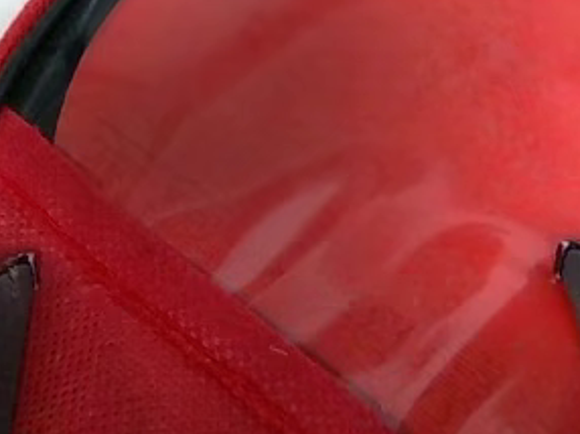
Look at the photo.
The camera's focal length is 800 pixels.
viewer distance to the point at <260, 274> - 103 mm
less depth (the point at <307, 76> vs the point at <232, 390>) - the point at <232, 390>
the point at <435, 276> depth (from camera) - 106 mm
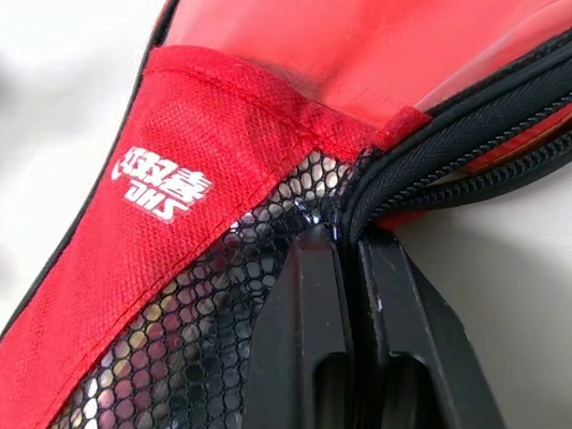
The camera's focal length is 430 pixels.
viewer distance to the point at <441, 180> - 86 mm
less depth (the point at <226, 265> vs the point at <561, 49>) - the point at <561, 49>
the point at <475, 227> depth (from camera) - 100 mm
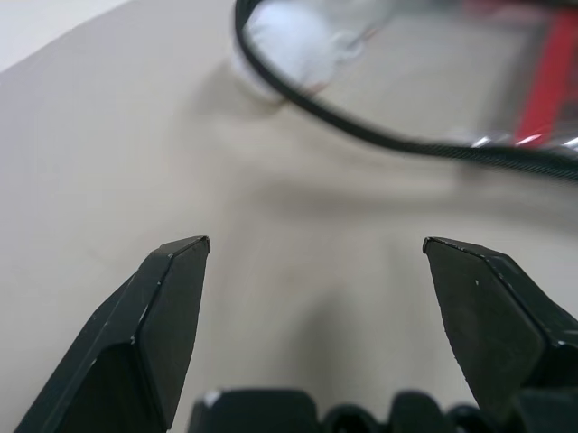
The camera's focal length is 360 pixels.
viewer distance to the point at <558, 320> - 61 mm
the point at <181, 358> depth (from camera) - 76 mm
